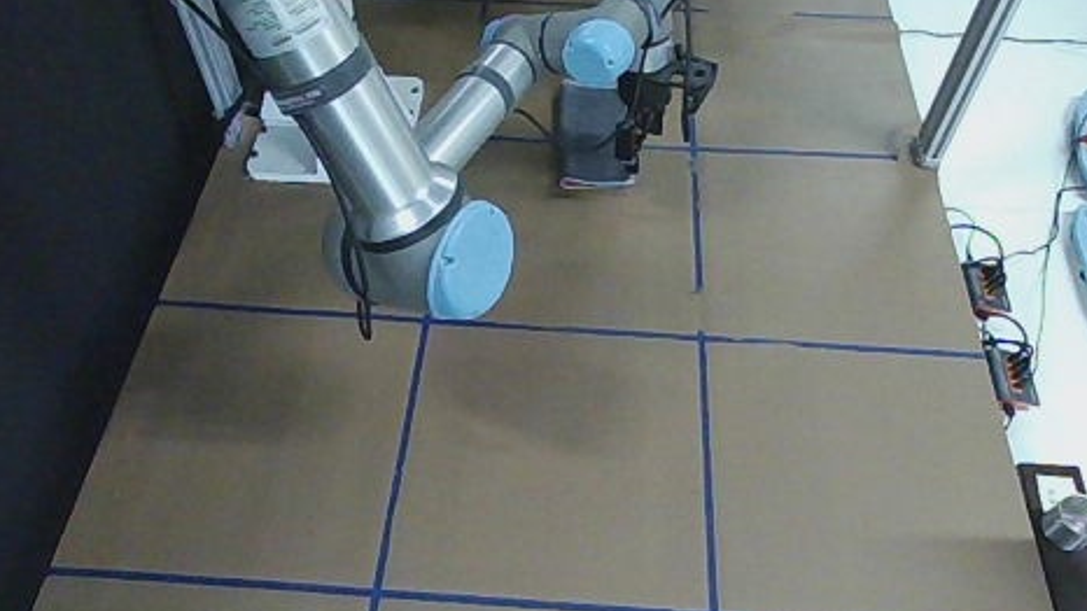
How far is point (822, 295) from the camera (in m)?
1.287
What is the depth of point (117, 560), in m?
1.047
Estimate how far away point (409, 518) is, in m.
1.081
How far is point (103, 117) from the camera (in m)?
1.235
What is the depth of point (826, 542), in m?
1.060
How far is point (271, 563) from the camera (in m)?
1.045
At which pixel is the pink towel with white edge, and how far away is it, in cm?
(591, 117), 150.0 cm
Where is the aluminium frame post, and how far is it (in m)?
(994, 31), 1.214 m
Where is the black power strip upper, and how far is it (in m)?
(985, 278), 1.378 m
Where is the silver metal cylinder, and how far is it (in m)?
(1076, 523), 1.091 m
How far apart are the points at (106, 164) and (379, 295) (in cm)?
64.6
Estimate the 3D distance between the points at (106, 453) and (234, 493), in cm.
18.8
